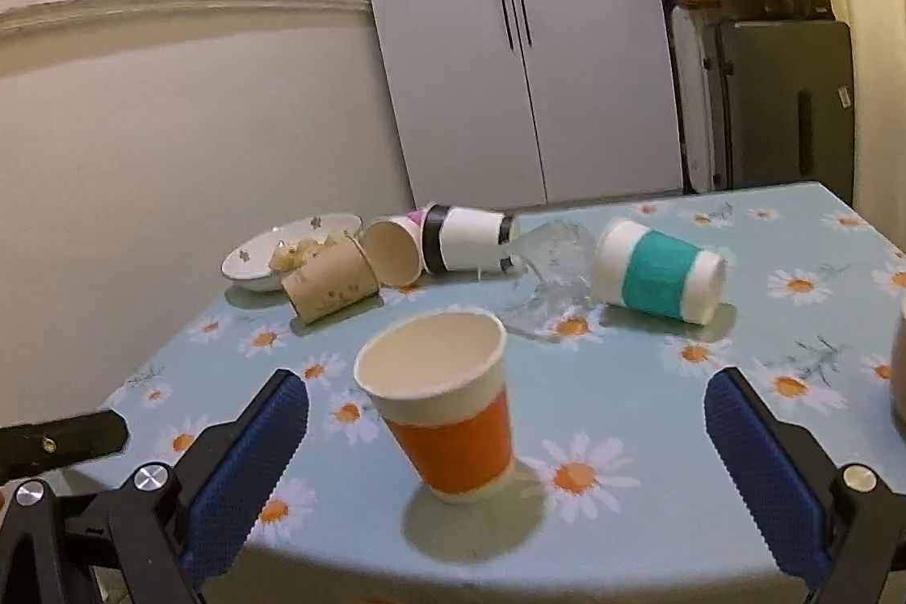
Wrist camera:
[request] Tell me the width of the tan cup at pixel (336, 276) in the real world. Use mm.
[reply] Just about 60mm.
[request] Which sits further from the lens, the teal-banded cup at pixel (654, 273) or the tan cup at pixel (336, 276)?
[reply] It's the tan cup.
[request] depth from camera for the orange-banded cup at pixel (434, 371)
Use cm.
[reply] 25.1cm or so.
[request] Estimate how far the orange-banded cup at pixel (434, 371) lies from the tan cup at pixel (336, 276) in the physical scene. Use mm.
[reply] Around 251mm.
